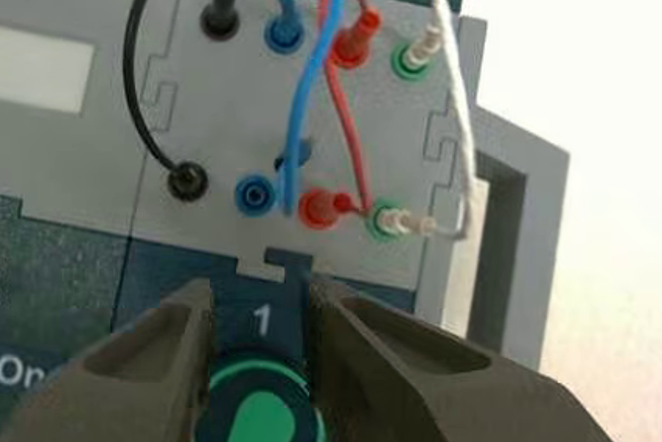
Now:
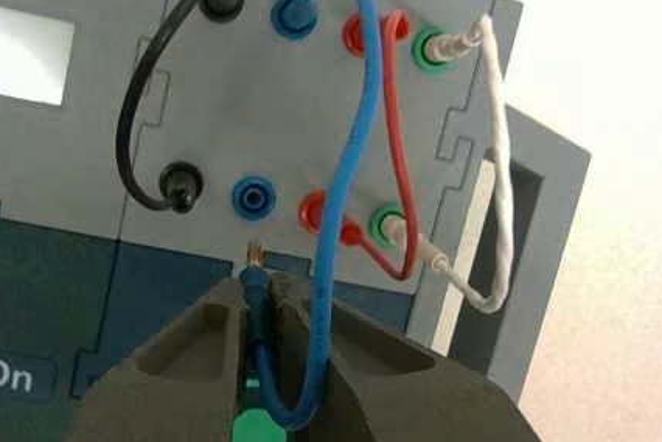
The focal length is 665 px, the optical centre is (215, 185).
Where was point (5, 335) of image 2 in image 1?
[20, 331]
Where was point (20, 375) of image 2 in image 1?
[33, 373]
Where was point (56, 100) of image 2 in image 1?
[75, 108]
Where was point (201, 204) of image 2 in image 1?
[206, 201]
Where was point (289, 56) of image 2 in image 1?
[282, 68]
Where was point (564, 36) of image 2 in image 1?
[544, 86]
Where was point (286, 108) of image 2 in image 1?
[282, 114]
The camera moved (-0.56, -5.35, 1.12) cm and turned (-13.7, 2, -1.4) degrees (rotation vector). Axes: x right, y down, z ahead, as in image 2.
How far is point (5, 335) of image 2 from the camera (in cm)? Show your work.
Same point in image 1: (20, 331)
Lens distortion: small
Corrected for the turn = (20, 331) rotated by (13.7, -2, 1.4) degrees = (-2, 165)
Parallax in y = 165 - 335 = -170 px
Pixels from centre = 165 - 185 = -20 px
Depth = (focal length * move down - pixels from centre * move ahead) / parallax = (665 * (-5.35) - (-20) * 1.12) / (-170) = (-3557.75 - (-22.4)) / (-170) = -3535.35 / (-170) = 20.8 cm
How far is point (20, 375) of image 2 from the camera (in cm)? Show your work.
Same point in image 1: (33, 373)
Lens distortion: small
Corrected for the turn = (33, 373) rotated by (13.7, -2, 1.4) degrees = (12, 206)
Parallax in y = 206 - 375 = -169 px
Pixels from centre = 206 - 185 = 21 px
Depth = (focal length * move down - pixels from centre * move ahead) / parallax = (665 * (-5.35) - 21 * 1.12) / (-169) = (-3557.75 - 23.52) / (-169) = -3581.27 / (-169) = 21.2 cm
